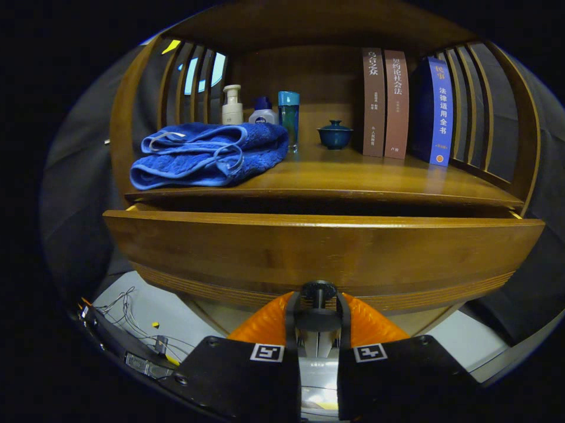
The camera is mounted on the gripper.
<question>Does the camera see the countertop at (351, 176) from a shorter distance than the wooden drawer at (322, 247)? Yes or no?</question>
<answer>No</answer>
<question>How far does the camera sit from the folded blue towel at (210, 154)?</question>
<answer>The distance between the lens and the folded blue towel at (210, 154) is 17.6cm.</answer>
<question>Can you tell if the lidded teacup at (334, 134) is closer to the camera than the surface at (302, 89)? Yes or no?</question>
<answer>Yes</answer>
